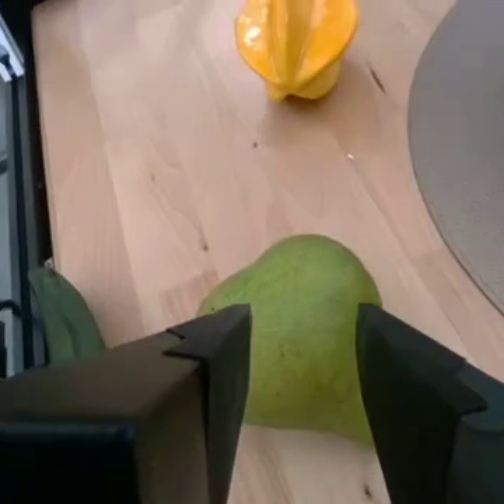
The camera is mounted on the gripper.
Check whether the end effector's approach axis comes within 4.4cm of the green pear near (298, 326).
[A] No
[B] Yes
B
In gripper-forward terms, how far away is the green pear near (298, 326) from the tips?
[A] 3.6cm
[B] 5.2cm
A
